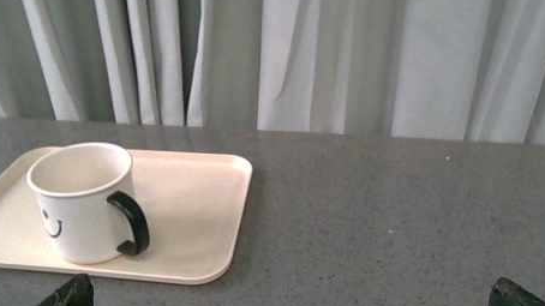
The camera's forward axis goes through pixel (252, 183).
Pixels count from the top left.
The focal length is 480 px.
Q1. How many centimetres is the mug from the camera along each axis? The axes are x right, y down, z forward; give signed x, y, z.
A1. [-15.4, 1.1, 41.3]

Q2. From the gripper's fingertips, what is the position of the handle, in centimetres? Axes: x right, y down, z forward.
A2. [-11.9, -0.1, 32.7]

